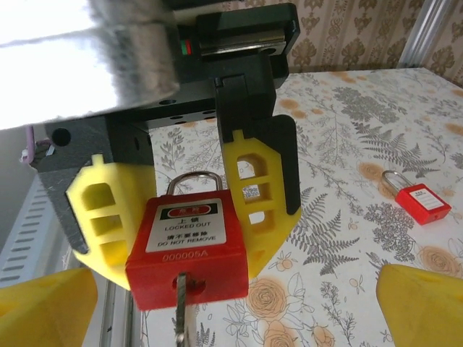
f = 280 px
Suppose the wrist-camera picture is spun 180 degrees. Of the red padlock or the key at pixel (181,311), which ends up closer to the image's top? The key
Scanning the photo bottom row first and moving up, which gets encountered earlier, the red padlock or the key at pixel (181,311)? The key
